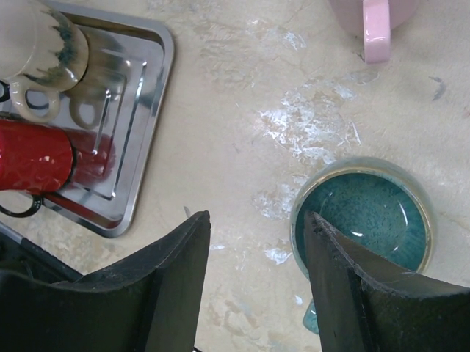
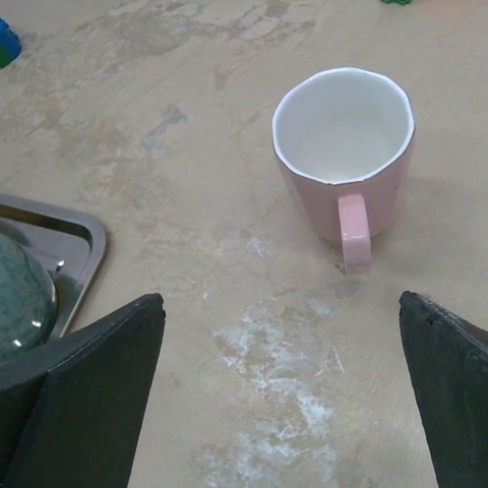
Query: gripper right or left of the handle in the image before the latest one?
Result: left
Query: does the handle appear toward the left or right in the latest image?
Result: right
